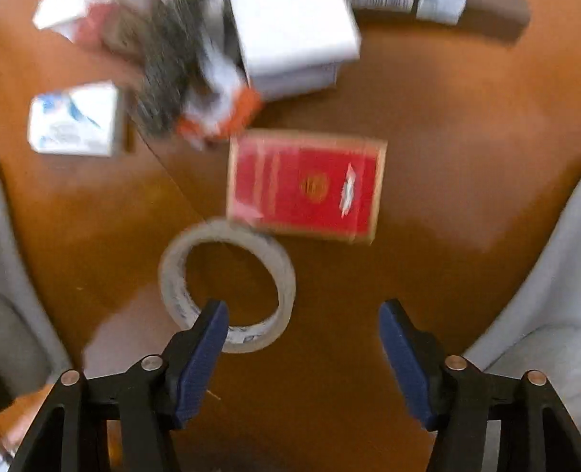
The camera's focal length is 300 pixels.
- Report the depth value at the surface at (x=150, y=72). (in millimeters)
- 130 millimeters.
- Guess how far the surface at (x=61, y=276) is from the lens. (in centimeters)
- 22.9 centimeters.
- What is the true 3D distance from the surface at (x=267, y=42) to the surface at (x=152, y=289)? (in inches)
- 7.6 inches.
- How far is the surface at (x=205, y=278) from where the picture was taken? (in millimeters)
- 205 millimeters.
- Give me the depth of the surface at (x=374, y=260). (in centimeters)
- 18.7 centimeters.
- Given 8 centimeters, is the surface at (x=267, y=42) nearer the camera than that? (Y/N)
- N.
